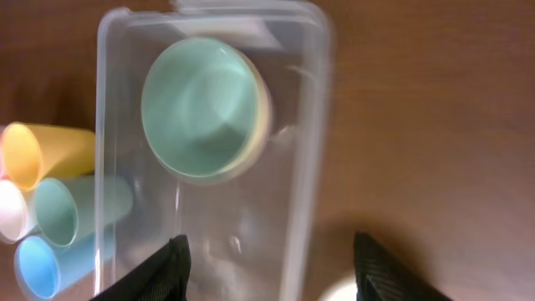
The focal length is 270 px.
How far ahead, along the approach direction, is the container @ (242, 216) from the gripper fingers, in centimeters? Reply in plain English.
To be level with the container @ (242, 216), the gripper must still advance 17.1 centimeters.
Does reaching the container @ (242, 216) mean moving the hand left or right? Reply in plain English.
To reach the container @ (242, 216), the hand has to go left.
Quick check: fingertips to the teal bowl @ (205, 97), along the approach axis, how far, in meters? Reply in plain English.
Depth-wise, along the approach, the teal bowl @ (205, 97) lies in front of the fingers by 0.210 meters.
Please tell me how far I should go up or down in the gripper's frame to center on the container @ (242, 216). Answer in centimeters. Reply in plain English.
In the gripper's own frame, the vertical correction needed to align with the container @ (242, 216) is 12.2 centimeters down.
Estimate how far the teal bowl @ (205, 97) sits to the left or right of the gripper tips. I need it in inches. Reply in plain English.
To be in line with the teal bowl @ (205, 97), the fingertips should slide 2.5 inches left.
